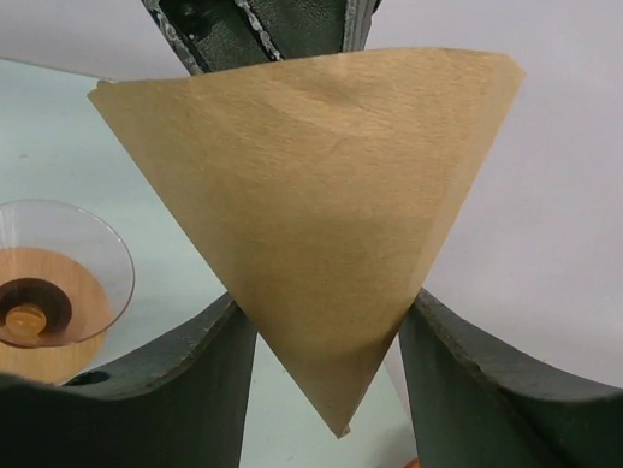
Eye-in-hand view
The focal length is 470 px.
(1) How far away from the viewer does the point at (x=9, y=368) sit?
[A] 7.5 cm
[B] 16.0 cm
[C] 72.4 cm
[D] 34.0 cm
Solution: [D] 34.0 cm
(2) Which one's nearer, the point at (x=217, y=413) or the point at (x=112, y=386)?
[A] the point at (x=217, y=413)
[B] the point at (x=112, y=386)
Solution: [B] the point at (x=112, y=386)
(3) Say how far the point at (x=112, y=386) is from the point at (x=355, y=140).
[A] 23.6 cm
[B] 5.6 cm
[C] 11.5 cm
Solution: [B] 5.6 cm
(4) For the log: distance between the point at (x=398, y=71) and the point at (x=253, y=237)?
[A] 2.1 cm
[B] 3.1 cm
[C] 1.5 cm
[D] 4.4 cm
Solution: [D] 4.4 cm
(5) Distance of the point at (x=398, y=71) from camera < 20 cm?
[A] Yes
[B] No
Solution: [A] Yes
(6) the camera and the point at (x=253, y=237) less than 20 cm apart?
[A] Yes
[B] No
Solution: [A] Yes
